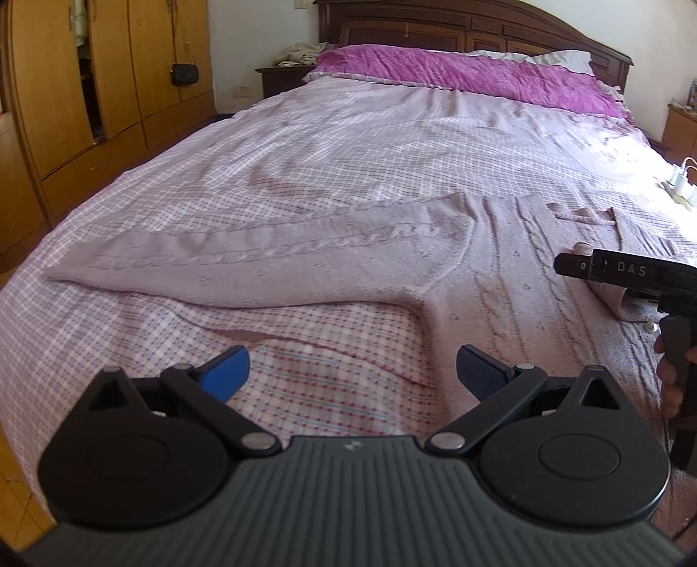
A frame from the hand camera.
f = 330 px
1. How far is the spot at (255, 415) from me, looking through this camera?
17.3 cm
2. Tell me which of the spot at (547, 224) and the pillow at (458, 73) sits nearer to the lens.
The spot at (547, 224)
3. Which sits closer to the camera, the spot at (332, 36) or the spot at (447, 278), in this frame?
The spot at (447, 278)
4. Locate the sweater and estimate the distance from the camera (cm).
(500, 271), 28.2 cm
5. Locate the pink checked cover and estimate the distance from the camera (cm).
(304, 144), 54.8 cm
